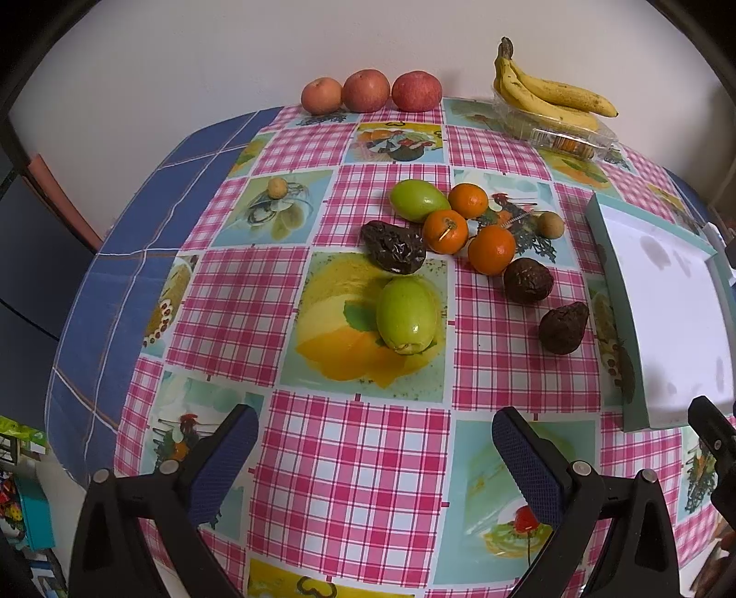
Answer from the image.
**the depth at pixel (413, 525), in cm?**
roughly 13.9 centimetres

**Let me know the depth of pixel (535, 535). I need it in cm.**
roughly 12.4 centimetres

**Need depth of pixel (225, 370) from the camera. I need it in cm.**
roughly 19.8 centimetres

